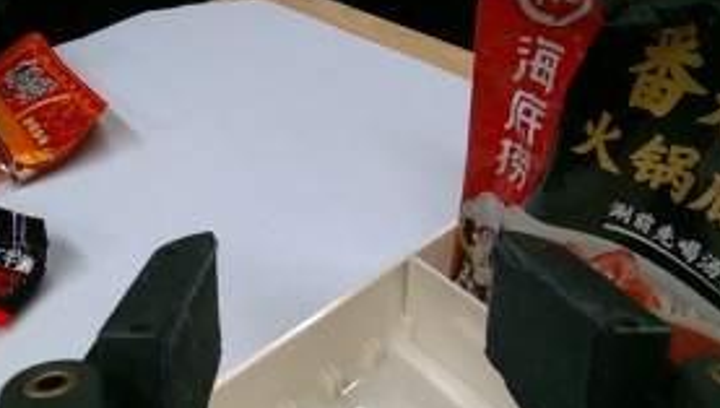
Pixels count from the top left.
The surface at (656, 237) is at a depth of 18cm.
The surface at (450, 118) lies at roughly 45cm from the camera.
In this image, the depth of the surface at (435, 250) is roughly 27cm.
The surface at (456, 248) has a depth from the camera of 28cm.
The depth of the surface at (162, 313) is 7cm.
Between the surface at (310, 372) and the surface at (687, 149), the greater distance from the camera belongs to the surface at (310, 372).
The surface at (456, 248) lies at a distance from the surface at (450, 118) of about 19cm.
